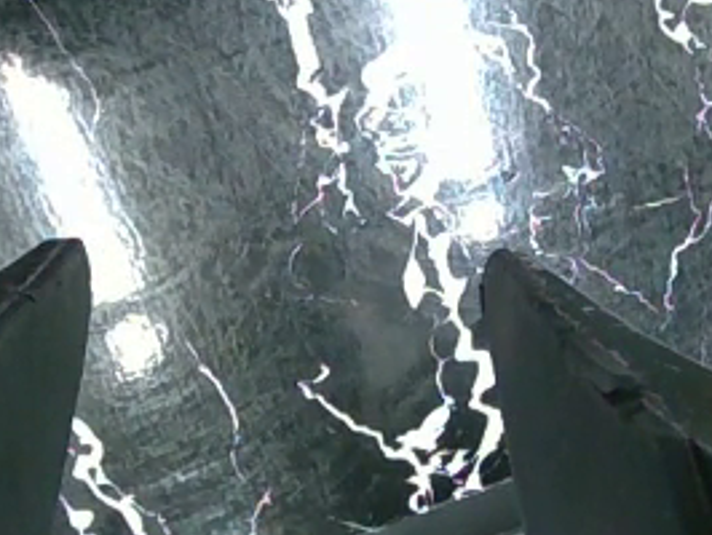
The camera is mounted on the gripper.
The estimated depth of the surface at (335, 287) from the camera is 316 millimetres.
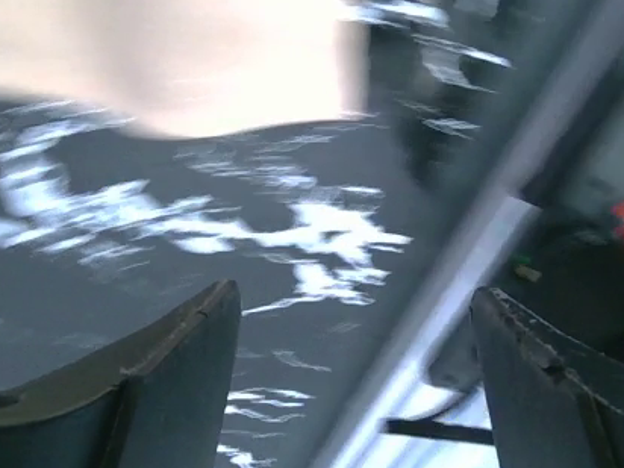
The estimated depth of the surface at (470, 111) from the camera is 227 millimetres.
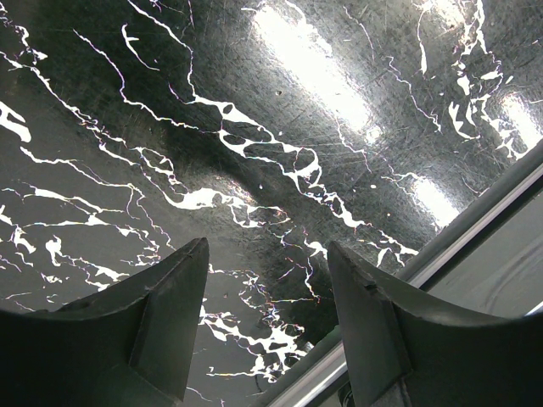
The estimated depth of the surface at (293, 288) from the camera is 276 millimetres.
